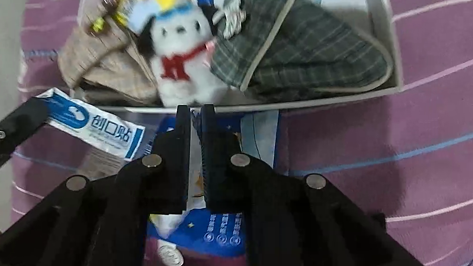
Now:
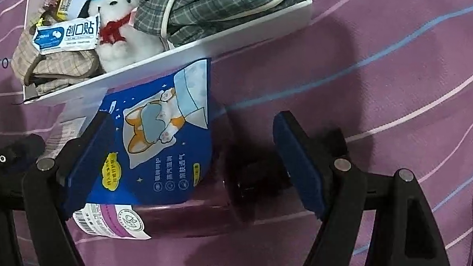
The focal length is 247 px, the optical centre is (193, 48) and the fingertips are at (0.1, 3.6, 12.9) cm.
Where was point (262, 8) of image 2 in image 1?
[355, 89]
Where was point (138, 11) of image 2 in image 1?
[216, 51]
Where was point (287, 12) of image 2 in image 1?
[376, 94]
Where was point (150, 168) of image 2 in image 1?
[205, 218]
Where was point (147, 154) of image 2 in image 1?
[204, 202]
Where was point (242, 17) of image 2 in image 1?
[331, 91]
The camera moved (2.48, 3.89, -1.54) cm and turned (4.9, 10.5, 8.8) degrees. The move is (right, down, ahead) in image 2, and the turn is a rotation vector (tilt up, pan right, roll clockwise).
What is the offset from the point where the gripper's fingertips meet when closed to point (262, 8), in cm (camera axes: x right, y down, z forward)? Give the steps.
Match in image 1: (355, 89)
Lens distortion: significant, but it mostly cancels in the depth
Without the rotation = (355, 89) rotated by (-4.9, -10.5, -8.8) degrees = (304, 86)
Shift in y = 86 - 8 = 78 px
Pixels from centre = 86 - 48 = 38 px
Depth = (focal length * move down - pixels from centre * move ahead) / shift = (247 * 3.89 - 38 * (-1.54)) / 78 = (960.83 - (-58.52)) / 78 = 1019.35 / 78 = 13.1 cm
Right of the camera ≈ 3.8 cm
Down from the camera ≈ -2.2 cm
Offset = (right, down, depth) - fingertips = (3.8, -2.2, 13.1) - (0.1, 3.6, 12.9) = (3.7, -5.8, 0.2) cm
Between the fingers? no
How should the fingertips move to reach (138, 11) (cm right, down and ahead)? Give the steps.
Match in image 1: (216, 51)
Lens distortion: small
Without the rotation = (216, 51) rotated by (-4.9, -10.5, -8.8) degrees = (173, 72)
Shift in y = 72 - 11 = 61 px
Pixels from centre = 72 - 48 = 24 px
Depth = (focal length * move down - pixels from centre * move ahead) / shift = (247 * 3.89 - 24 * (-1.54)) / 61 = (960.83 - (-36.96)) / 61 = 997.79 / 61 = 16.4 cm
Right of the camera = (x - centre x) * depth / focal length = (138 - 193) * 16.4 / 247 = -3.7 cm
Down from the camera = (y - centre y) * depth / focal length = (11 - 48) * 16.4 / 247 = -2.5 cm
Offset = (right, down, depth) - fingertips = (-3.7, -2.5, 16.4) - (0.1, 3.6, 12.9) = (-3.8, -6.1, 3.5) cm
Between the fingers? no
